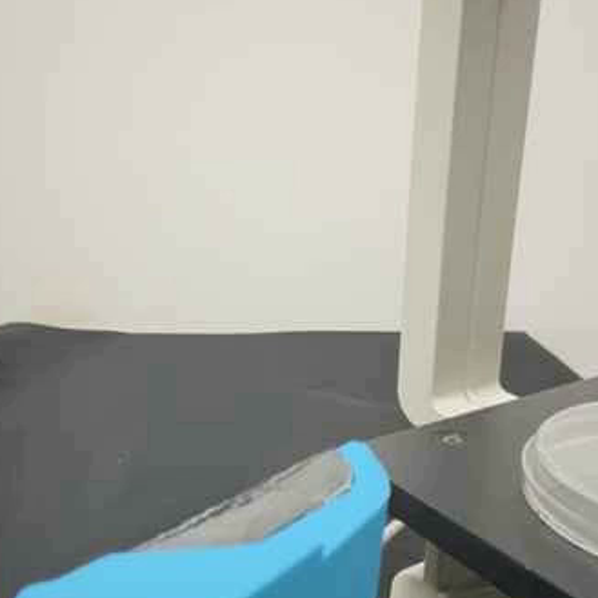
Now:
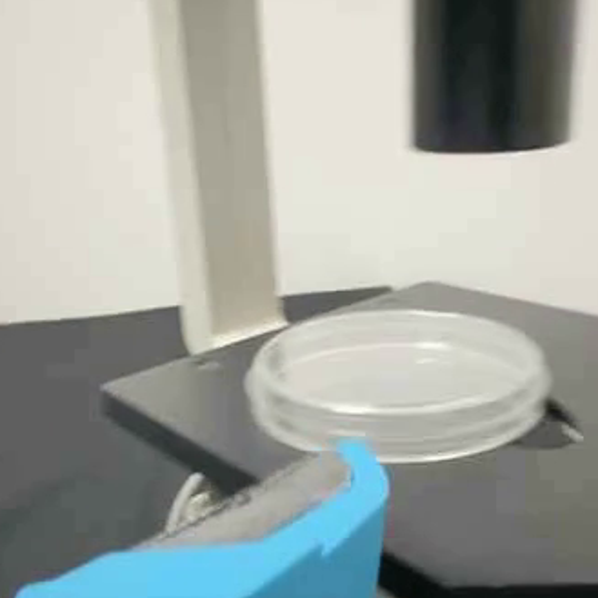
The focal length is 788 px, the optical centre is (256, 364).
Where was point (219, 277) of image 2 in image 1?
[450, 339]
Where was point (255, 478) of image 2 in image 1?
[559, 595]
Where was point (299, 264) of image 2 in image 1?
hidden
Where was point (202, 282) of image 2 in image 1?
[430, 340]
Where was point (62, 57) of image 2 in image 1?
[230, 79]
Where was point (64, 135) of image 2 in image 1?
[221, 155]
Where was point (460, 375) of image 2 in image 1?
out of view
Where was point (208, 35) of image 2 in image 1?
[476, 87]
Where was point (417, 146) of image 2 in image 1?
out of view
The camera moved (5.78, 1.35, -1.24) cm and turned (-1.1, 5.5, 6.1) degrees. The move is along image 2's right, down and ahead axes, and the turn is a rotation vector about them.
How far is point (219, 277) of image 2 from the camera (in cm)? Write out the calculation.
Match in image 1: (450, 339)
Lens distortion: small
Corrected for the turn = (450, 339) rotated by (1.1, -5.5, -6.1) degrees = (367, 308)
Shift in x = 367 - 219 = 148 px
Pixels from centre = 367 - 256 = 111 px
Depth = (focal length × move right - pixels from centre × move ahead) / shift = (788 × 5.78 - 111 × (-1.24)) / 148 = (4554.64 - (-137.64)) / 148 = 4692.28 / 148 = 31.7 cm
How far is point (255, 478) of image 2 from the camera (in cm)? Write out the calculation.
Match in image 1: (559, 595)
Lens distortion: small
Corrected for the turn = (559, 595) rotated by (1.1, -5.5, -6.1) degrees = (495, 543)
Shift in x = 495 - 255 = 240 px
Pixels from centre = 495 - 256 = 239 px
Depth = (focal length × move right - pixels from centre × move ahead) / shift = (788 × 5.78 - 239 × (-1.24)) / 240 = (4554.64 - (-296.36)) / 240 = 4851 / 240 = 20.2 cm
